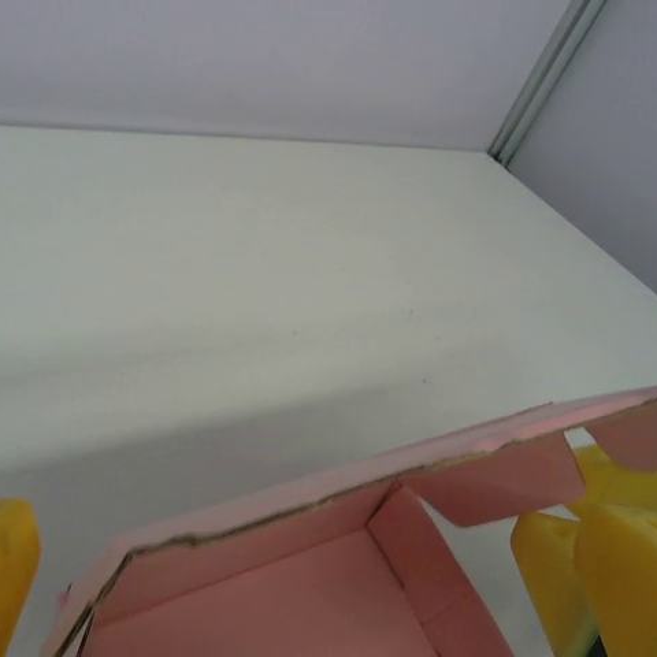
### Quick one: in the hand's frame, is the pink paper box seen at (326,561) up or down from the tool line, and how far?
down by 14.0 centimeters

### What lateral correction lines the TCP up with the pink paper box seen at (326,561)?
right by 1.1 centimeters

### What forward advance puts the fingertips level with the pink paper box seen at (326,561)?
11.2 centimeters

